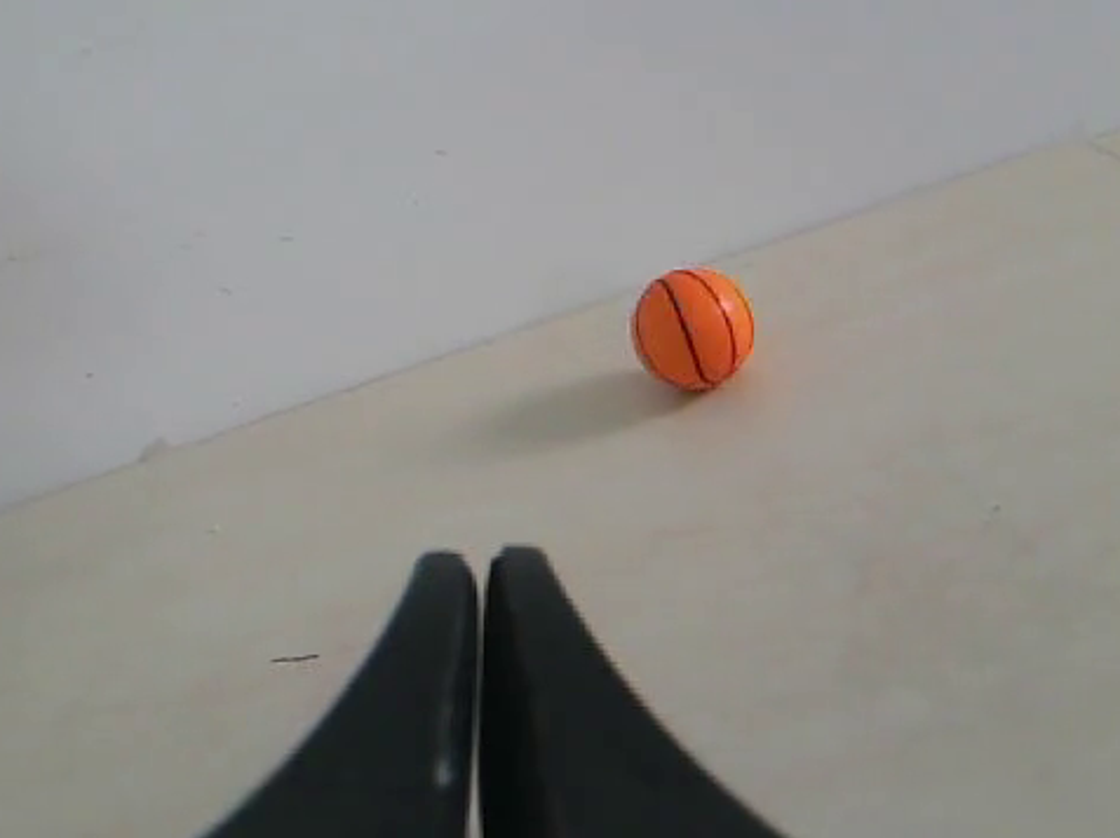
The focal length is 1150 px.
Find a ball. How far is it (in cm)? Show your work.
Pixel: (691, 320)
Edge pixels: (692, 268), (692, 390)
Apparent size = 390 − 268 = 122 px
Actual size ≈ 6.0 cm
Depth = focal length × actual size ÷ apparent size = 1150 × 6.0 ÷ 122 = 56.6 cm
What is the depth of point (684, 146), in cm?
67.0
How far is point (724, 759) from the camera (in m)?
0.379
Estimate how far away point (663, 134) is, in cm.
66.4
